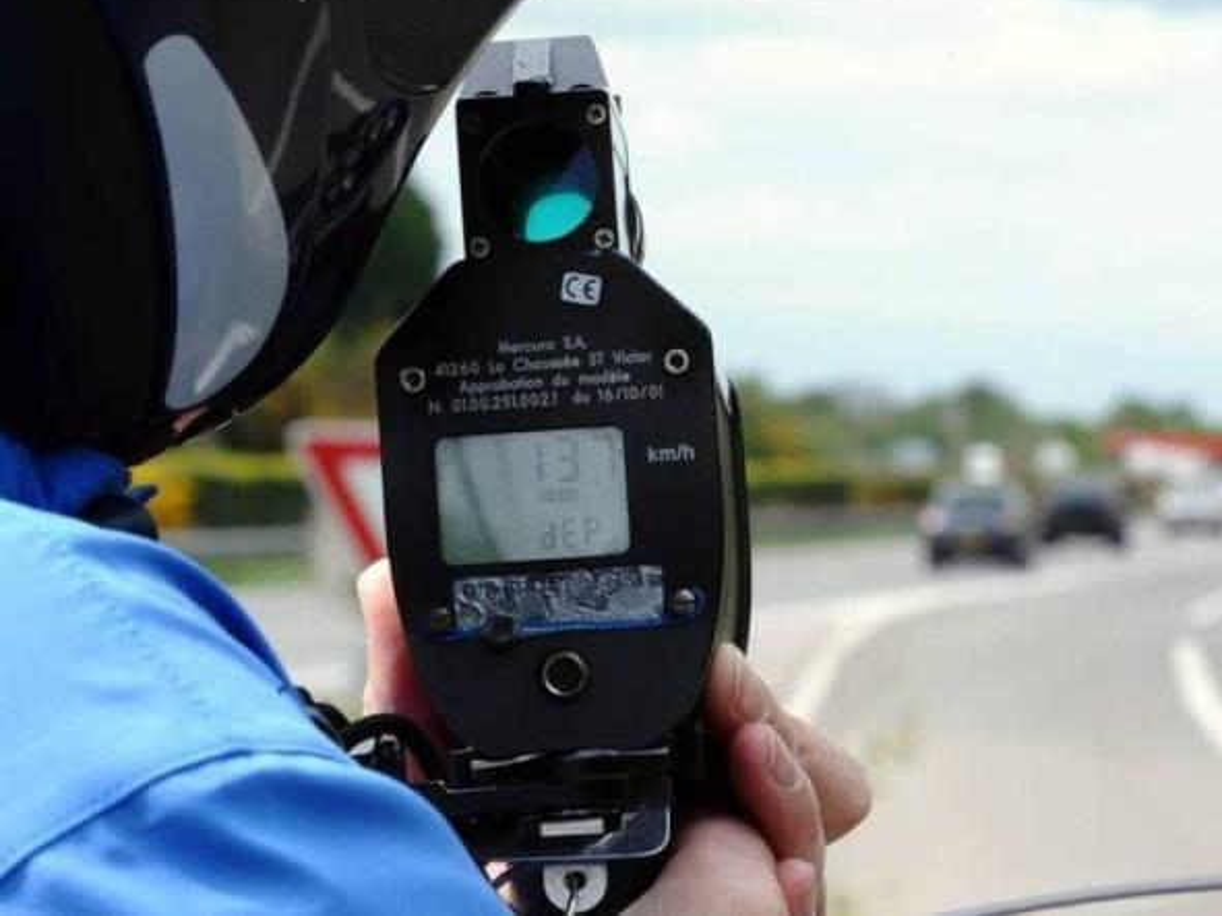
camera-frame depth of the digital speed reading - 128 cm.
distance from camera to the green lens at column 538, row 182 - 129 cm.
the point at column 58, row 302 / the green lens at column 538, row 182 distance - 16 cm.
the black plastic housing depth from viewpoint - 127 cm.
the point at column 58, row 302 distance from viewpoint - 125 cm.
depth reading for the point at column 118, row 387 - 126 cm.
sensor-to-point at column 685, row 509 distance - 127 cm.
